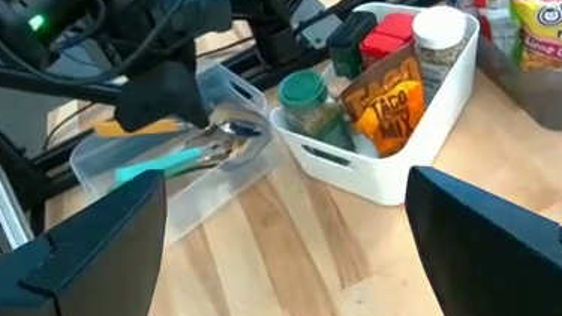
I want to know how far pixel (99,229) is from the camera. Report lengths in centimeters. 7.6 centimeters
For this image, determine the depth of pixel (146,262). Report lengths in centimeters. 9.1 centimeters
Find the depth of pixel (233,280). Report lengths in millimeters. 462 millimeters
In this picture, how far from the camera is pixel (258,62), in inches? 25.2 inches
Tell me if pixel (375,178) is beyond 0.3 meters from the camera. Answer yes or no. yes
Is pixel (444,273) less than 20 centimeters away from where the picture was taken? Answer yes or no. yes
